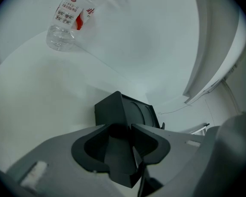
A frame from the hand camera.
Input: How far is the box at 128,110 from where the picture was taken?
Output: About 128 mm.
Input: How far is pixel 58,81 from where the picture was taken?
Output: About 94 mm.
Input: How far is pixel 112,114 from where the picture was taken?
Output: About 107 mm.
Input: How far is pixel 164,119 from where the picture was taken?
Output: About 1787 mm.
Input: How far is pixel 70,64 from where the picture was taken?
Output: About 125 mm.
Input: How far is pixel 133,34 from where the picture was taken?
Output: About 178 mm.
